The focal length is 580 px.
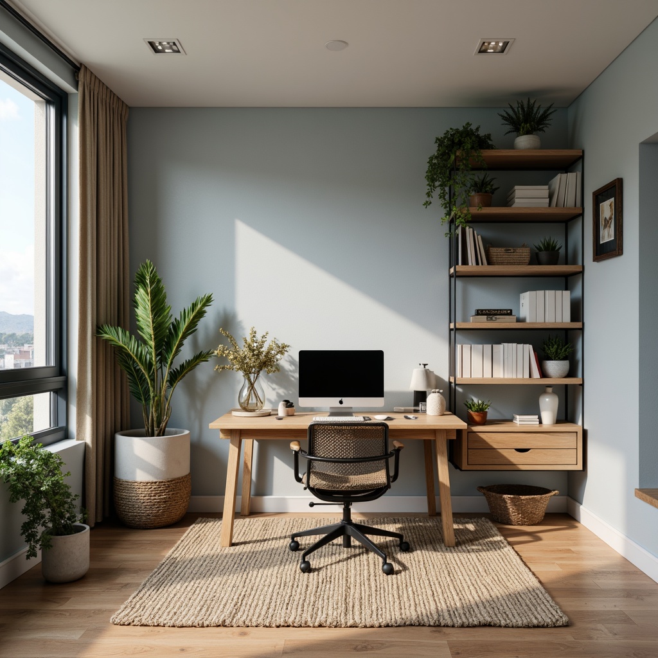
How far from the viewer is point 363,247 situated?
406 cm

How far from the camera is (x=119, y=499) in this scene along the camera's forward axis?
3.61m

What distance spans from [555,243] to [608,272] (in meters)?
0.57

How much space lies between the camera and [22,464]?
2711 mm

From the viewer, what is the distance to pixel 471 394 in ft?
13.3

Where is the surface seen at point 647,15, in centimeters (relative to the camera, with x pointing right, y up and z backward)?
(159, 156, -288)

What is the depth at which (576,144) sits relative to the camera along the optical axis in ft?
12.9

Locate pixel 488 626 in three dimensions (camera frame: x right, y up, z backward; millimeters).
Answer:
(661, -1238, -2398)

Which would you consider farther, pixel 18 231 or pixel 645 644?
pixel 18 231

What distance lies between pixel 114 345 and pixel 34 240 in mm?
757

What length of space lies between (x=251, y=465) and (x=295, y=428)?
0.86 meters

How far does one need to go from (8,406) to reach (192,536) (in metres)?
1.28

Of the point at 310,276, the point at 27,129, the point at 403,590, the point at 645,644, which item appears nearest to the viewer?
the point at 645,644

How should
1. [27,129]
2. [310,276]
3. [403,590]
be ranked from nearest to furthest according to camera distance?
1. [403,590]
2. [27,129]
3. [310,276]

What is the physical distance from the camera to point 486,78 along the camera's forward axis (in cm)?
363

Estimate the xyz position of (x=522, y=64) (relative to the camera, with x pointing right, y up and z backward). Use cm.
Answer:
(115, 157, -343)

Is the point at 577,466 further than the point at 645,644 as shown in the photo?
Yes

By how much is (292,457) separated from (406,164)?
2219 mm

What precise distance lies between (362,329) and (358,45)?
5.87 ft

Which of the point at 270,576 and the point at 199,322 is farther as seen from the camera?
the point at 199,322

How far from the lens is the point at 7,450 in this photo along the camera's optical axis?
2.73m

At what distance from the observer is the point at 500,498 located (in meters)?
3.70

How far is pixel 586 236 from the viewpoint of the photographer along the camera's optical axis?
12.3ft
